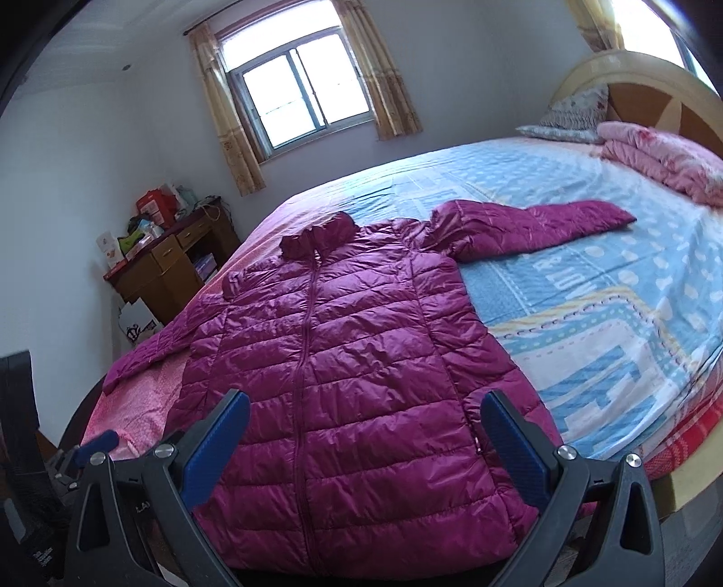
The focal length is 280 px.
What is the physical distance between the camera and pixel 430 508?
0.151m

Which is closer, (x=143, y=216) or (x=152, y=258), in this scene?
(x=152, y=258)

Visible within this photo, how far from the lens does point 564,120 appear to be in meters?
0.924

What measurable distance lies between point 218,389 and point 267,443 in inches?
4.61

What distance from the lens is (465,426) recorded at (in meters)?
0.187

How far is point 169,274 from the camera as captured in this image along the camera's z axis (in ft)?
4.743

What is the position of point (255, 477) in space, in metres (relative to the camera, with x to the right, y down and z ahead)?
(-0.100, 0.153, 0.208)

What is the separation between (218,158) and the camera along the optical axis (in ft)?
6.255

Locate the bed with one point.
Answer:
[609,316]

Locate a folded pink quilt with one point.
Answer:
(659, 158)

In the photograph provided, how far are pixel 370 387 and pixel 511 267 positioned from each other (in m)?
0.230

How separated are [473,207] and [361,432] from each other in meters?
0.384

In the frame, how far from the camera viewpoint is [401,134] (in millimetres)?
1774

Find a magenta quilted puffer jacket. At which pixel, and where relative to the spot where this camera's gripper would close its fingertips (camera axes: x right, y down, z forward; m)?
[343, 361], offset (-0.022, 0.014, 0.143)

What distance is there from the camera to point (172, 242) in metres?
1.499

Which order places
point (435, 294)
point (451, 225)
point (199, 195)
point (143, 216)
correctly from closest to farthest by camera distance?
point (435, 294) < point (451, 225) < point (143, 216) < point (199, 195)

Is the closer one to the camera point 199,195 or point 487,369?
point 487,369

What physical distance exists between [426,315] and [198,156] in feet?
8.513

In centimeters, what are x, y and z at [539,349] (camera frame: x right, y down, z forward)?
(15.9, 3.6, 21.6)

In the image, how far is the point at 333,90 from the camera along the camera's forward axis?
1.737m
